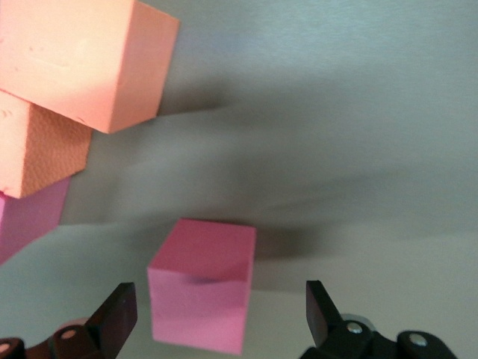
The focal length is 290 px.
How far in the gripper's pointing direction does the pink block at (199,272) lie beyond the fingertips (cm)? approximately 0.7 cm
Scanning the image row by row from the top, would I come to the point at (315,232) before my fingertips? yes
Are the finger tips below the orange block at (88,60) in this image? yes
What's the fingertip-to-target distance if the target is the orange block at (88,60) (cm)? approximately 13.3 cm
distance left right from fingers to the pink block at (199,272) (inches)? left 0.5 in
